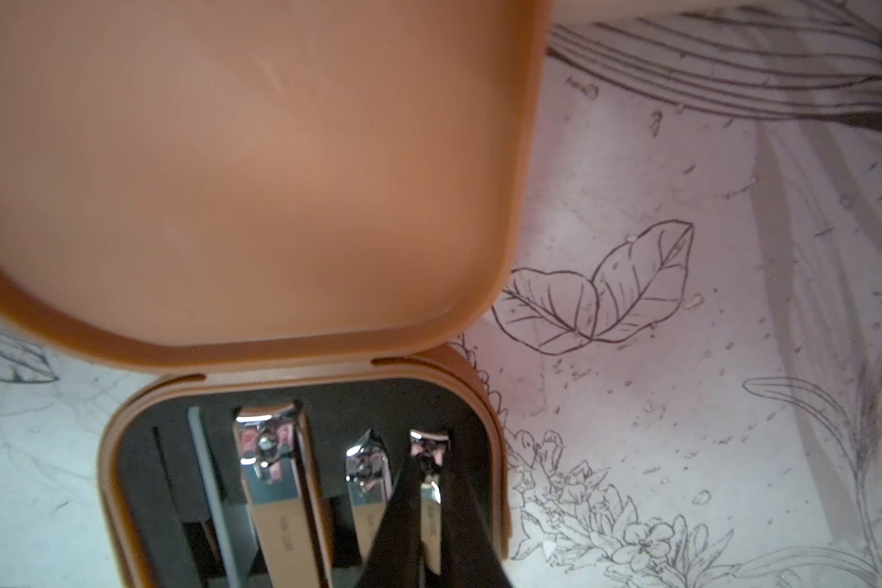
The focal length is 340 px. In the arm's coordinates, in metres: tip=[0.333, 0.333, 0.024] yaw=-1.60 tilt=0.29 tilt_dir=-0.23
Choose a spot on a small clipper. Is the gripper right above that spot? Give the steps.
Small clipper: pixel (427, 450)
Spot straight below the gripper: (432, 473)
Error right in the image: about -0.001 m
Error up in the image: about 0.009 m
Image right, in the arm's axes = (cos(yaw), sin(yaw)) = (cos(-1.60), sin(-1.60)) = (-0.029, -1.000)
Image up, in the arm's axes = (-sin(yaw), cos(yaw)) = (1.000, -0.029)
Move = error right * image right + error up * image up = -0.001 * (-0.029, -1.000) + 0.009 * (1.000, -0.029) = (0.009, 0.001) m
Target = tip + move = (0.333, 0.333) + (0.009, 0.001) = (0.342, 0.334) m
Distance to move = sqrt(0.009^2 + 0.001^2) = 0.009 m
Lined up (within 0.02 m)? 0.009 < 0.02, so yes
